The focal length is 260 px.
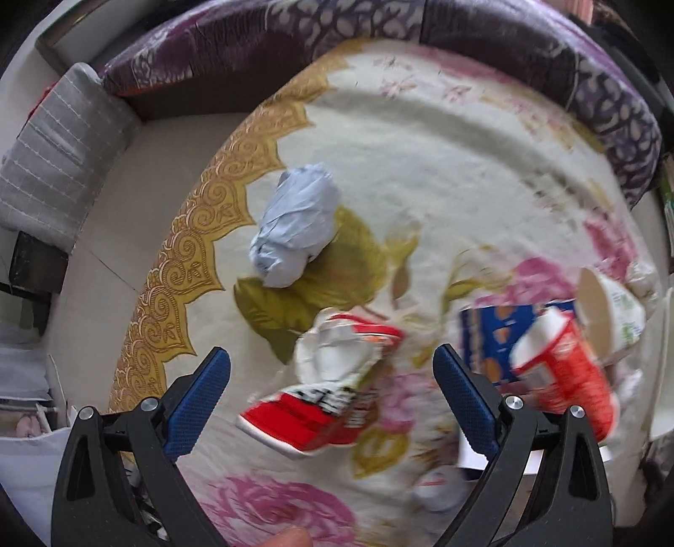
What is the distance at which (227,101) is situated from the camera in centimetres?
57.8

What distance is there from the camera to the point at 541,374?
0.106m

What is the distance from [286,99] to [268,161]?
10.5cm

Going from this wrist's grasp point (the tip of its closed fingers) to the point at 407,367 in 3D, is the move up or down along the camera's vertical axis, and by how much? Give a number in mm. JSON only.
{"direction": "down", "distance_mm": 26}

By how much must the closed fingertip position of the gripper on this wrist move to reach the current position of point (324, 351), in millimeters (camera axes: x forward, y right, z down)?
(3, -4, 4)

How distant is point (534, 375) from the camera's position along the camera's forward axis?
0.111 meters

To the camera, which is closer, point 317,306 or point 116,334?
point 317,306

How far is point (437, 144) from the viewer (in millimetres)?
206

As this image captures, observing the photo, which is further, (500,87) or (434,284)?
(500,87)

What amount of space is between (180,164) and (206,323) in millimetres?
678

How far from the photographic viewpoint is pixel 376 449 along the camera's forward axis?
15.4 cm

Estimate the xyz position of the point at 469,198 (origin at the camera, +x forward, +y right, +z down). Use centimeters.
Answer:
(18.9, 11.6, -6.8)

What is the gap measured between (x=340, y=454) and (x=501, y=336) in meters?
0.139

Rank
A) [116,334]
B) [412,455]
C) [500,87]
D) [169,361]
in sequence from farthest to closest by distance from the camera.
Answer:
1. [116,334]
2. [500,87]
3. [169,361]
4. [412,455]

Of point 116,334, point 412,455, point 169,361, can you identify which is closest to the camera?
point 412,455

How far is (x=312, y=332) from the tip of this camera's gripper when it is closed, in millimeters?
16

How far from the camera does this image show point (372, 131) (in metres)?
0.220

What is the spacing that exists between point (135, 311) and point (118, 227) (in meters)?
0.670

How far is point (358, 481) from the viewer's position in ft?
0.485

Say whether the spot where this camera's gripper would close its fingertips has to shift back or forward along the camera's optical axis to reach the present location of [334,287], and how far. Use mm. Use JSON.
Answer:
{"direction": "forward", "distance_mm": 57}

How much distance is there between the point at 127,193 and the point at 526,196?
103.7cm

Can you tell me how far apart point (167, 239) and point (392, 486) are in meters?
0.301

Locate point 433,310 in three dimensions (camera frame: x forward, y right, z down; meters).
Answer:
(0.173, 0.072, 0.023)

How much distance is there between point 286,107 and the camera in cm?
25.1

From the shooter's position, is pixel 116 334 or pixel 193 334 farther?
pixel 116 334

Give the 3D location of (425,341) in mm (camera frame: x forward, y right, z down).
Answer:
(169, 65, 44)

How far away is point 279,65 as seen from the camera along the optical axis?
15.73 inches
